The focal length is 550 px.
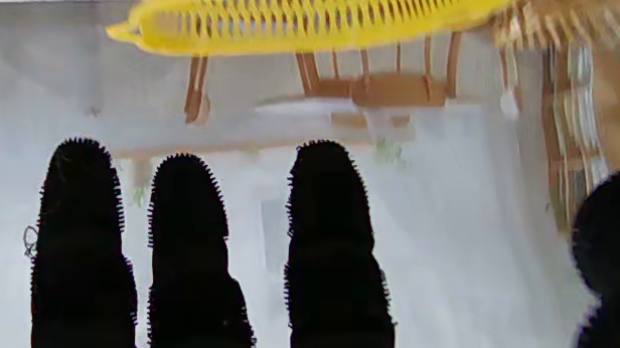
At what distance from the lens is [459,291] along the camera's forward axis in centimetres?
87.7

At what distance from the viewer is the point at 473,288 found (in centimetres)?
89.2

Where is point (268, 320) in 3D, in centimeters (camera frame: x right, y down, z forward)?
(-5.8, 18.8, 73.6)

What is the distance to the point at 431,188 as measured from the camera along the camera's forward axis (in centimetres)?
86.1

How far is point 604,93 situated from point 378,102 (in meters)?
0.481

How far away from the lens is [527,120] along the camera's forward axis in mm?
1009

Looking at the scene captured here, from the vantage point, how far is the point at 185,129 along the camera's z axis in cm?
71.0

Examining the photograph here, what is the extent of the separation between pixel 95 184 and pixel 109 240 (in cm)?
1.2

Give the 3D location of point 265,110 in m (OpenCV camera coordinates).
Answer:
(-0.063, -0.087, 0.749)

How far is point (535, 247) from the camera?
3.241 ft

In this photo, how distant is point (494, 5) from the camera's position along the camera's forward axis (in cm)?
25.9

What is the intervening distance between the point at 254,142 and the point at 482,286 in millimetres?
419

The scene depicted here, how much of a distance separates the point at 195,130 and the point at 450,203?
40.5 cm

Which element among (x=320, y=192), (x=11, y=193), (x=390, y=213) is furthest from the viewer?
(x=390, y=213)

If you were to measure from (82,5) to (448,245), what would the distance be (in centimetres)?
62.5

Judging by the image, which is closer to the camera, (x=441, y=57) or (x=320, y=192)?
(x=320, y=192)

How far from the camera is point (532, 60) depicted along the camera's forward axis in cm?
100.8

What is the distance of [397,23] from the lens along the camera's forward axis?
33.6cm

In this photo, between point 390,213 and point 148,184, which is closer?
point 148,184

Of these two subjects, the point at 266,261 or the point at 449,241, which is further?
the point at 449,241

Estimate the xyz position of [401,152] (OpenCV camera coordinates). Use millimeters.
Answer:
(127, -33, 836)

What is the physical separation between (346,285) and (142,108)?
0.631 metres

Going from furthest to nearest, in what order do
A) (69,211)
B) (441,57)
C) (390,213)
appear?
(441,57)
(390,213)
(69,211)
